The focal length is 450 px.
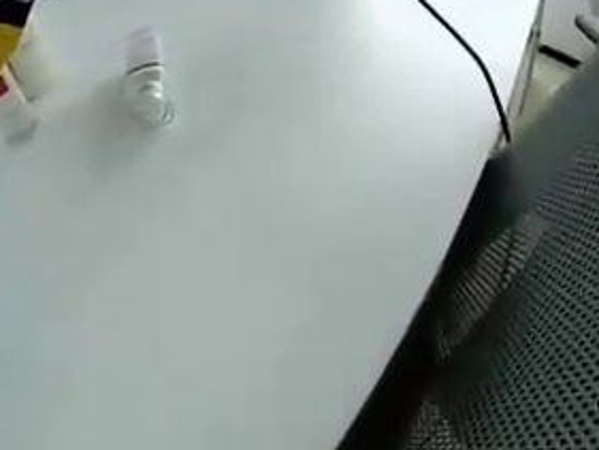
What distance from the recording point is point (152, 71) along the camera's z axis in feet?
0.927

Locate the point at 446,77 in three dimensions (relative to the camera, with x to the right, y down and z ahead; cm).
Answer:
(10.9, -10.9, 30.5)

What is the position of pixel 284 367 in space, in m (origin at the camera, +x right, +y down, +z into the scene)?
(-0.005, 0.053, 0.163)

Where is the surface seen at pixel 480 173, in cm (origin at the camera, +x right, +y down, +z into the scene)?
(10.0, -3.1, 23.4)

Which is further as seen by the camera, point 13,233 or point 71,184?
point 71,184

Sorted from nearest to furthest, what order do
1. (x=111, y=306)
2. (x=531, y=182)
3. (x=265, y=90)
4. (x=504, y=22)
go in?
(x=111, y=306) → (x=531, y=182) → (x=265, y=90) → (x=504, y=22)

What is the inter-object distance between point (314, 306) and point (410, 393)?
53mm

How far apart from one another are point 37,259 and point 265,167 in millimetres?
132

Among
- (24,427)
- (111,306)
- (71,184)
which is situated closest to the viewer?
(24,427)

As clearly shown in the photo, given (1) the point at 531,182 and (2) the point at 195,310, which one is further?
(1) the point at 531,182

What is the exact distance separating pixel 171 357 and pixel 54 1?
27.31 inches

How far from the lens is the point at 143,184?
0.241 metres

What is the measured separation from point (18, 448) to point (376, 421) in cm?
14.6

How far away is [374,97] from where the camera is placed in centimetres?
28.7

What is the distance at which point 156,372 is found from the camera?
16.3cm

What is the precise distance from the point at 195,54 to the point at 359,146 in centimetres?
18.4

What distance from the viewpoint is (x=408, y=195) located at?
0.223 meters

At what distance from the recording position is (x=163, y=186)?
238mm

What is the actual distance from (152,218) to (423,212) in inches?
5.30

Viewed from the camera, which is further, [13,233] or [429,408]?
[13,233]

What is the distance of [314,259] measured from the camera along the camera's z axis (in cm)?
19.8

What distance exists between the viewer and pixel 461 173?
0.233 meters

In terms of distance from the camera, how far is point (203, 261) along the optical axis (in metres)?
0.200
